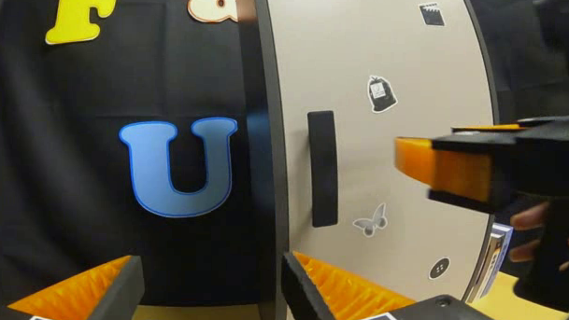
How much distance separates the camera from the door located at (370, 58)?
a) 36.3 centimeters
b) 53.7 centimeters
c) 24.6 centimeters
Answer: a
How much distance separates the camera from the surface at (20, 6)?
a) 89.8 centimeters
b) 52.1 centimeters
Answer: b
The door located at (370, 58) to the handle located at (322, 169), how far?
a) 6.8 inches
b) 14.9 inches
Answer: a
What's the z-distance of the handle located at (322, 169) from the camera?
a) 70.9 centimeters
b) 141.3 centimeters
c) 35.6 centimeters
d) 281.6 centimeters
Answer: c
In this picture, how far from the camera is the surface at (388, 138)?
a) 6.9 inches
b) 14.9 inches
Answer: b
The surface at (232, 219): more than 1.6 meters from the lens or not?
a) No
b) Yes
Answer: a
